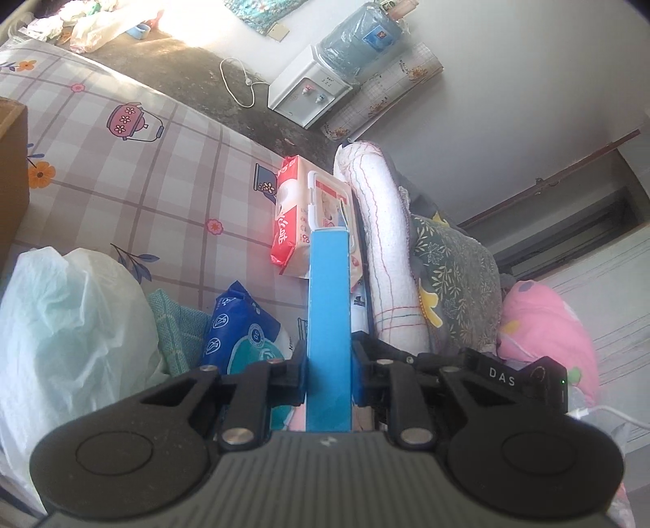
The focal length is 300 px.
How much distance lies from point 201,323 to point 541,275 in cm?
293.5

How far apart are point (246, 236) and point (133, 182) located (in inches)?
5.71

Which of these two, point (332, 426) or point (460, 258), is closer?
point (332, 426)

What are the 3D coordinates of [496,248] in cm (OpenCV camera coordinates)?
(189.9, -35.2, 306.2)

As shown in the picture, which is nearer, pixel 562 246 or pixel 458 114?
pixel 458 114

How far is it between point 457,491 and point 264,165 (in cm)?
43.6

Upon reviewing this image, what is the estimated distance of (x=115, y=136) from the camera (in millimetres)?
254

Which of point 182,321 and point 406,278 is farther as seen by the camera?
point 406,278

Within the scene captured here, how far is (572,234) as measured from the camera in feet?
8.42

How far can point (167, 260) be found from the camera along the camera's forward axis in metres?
0.26

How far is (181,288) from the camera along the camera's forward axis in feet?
0.86

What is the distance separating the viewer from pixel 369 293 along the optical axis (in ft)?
1.36

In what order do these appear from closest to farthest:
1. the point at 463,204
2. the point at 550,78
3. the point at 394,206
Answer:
the point at 394,206
the point at 550,78
the point at 463,204

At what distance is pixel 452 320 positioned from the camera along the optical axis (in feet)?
1.47

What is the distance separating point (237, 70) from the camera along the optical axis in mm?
1281

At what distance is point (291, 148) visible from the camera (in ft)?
4.41

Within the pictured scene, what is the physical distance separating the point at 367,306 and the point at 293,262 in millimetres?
131

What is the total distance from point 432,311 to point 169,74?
4.454ft

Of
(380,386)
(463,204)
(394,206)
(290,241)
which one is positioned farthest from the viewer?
(463,204)

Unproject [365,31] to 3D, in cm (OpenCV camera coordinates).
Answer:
(16.5, -109.5, 100.5)

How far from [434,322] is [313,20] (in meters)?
1.53

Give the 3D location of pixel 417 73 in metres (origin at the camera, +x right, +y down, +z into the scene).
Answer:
(0.458, -1.064, 1.258)

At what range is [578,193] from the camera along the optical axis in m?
2.17
